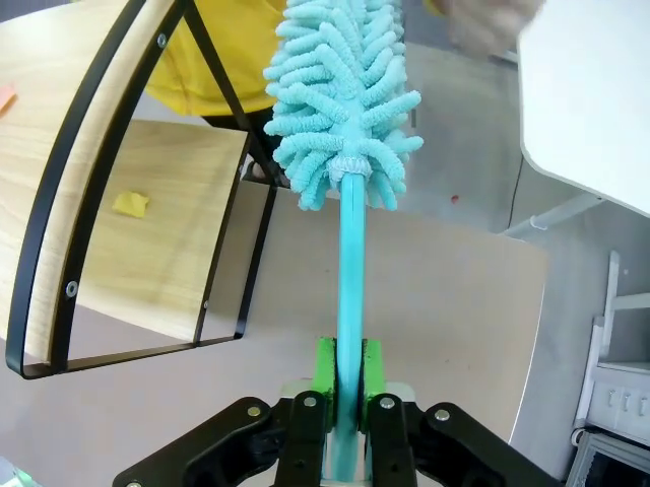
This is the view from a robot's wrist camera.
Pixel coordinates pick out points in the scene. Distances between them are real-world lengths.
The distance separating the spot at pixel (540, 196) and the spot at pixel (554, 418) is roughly 833 mm.
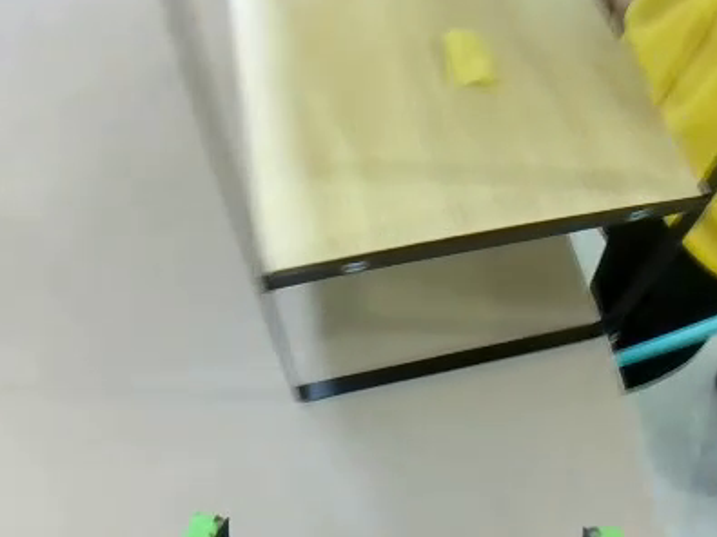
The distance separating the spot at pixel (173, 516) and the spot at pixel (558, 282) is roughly 282 mm.
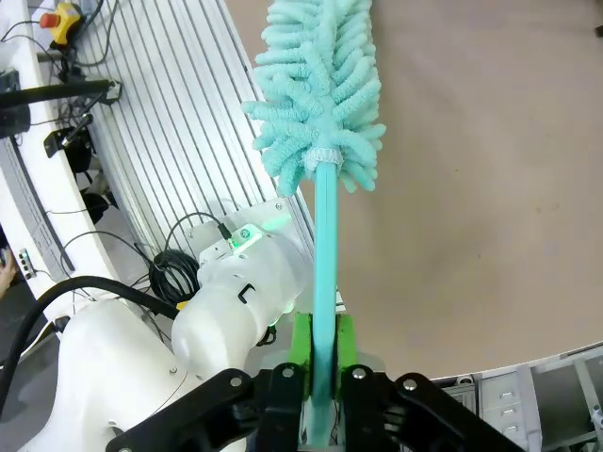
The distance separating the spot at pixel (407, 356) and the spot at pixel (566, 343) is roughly 230 mm.
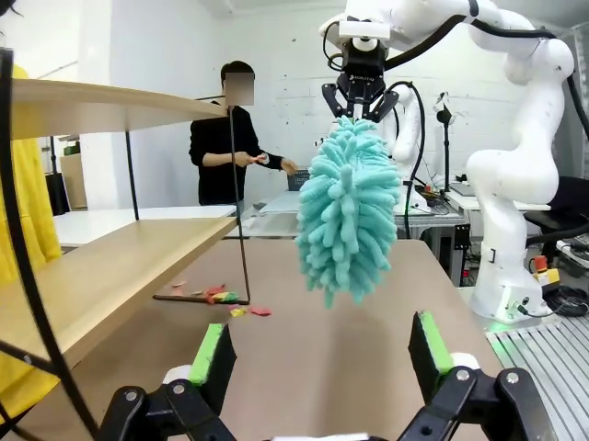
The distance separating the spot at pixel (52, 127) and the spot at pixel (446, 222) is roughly 1787 mm.
